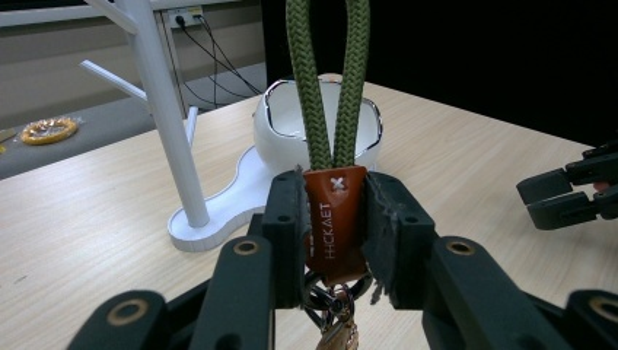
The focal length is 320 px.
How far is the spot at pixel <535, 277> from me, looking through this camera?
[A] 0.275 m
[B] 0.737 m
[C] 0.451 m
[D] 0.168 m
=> A
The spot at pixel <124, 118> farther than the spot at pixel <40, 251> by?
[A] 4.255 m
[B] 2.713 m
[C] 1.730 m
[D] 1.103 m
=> C
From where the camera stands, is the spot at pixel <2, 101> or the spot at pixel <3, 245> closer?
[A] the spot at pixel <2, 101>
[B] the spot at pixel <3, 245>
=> B
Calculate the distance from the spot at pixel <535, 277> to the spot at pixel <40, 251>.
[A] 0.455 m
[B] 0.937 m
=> A
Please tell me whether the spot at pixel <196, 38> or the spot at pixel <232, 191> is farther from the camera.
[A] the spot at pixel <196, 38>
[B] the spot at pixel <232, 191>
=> A
